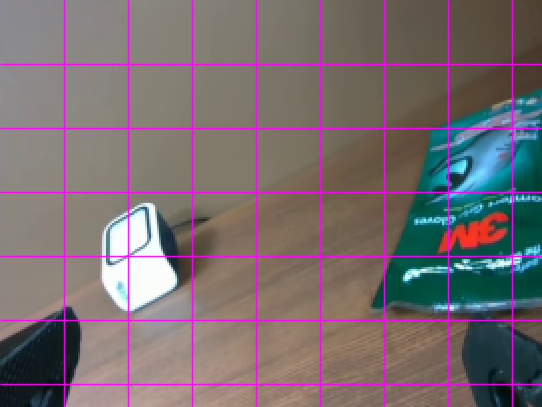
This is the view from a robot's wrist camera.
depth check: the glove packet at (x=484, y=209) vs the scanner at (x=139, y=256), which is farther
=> The scanner.
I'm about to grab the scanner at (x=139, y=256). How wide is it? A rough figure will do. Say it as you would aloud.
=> Eleven centimetres.
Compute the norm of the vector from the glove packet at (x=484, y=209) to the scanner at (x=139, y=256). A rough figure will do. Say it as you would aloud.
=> Thirty-nine centimetres.
